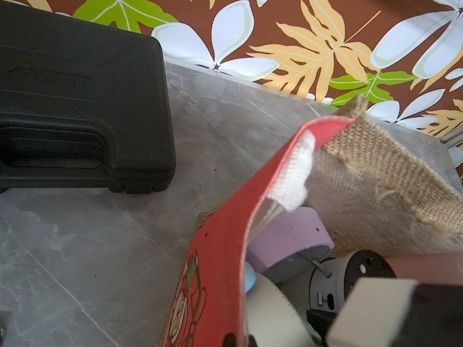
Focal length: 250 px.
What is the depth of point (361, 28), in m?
0.43
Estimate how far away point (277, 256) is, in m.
0.20
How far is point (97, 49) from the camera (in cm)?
28.6
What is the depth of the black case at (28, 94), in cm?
25.7
